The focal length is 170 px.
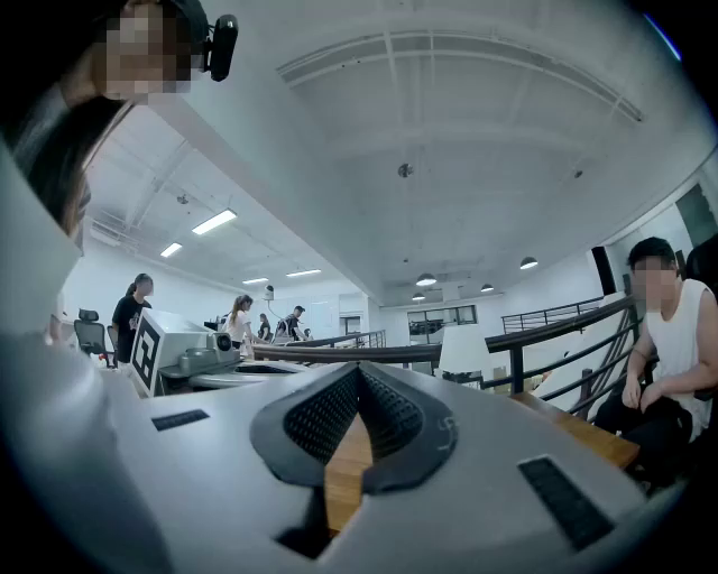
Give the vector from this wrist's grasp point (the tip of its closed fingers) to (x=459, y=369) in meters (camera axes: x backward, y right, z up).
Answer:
(-0.419, 0.371, -0.267)

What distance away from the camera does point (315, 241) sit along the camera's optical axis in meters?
2.101

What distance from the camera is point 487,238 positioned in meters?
3.994

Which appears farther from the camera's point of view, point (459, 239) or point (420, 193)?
point (459, 239)

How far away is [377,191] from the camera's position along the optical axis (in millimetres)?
2794

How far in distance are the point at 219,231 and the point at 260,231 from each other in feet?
3.716

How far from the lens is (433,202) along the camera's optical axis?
303.3 cm

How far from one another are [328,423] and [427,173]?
3221 millimetres

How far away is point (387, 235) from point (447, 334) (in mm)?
3668

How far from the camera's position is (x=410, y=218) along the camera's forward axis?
11.397ft

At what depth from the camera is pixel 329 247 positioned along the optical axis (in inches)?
92.31

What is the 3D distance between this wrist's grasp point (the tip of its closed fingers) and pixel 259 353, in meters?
1.165

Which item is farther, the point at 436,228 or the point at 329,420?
the point at 436,228

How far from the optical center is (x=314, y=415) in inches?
2.60

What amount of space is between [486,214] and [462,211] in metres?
0.671

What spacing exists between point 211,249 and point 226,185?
105.92 inches

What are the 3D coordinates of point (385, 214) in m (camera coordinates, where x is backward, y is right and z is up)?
(-3.365, 0.537, 1.399)

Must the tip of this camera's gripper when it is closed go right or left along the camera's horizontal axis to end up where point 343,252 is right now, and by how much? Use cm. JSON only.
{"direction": "left", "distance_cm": 25.7}

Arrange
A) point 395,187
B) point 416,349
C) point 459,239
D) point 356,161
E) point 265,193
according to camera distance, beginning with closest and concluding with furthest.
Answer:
point 416,349
point 265,193
point 356,161
point 395,187
point 459,239

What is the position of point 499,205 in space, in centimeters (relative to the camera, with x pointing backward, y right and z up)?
(-291.2, 308.2, 167.7)

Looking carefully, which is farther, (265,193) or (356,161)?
(356,161)

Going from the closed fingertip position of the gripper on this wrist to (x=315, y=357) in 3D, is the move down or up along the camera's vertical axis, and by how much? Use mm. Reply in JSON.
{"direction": "down", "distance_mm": 366}

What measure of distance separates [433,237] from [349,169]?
9.015 ft

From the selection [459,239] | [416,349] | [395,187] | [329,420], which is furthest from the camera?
[459,239]

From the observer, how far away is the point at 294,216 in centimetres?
163.2

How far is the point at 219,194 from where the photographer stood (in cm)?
250.6

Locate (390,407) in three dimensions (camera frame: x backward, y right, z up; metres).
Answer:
(-0.073, 0.016, -0.063)
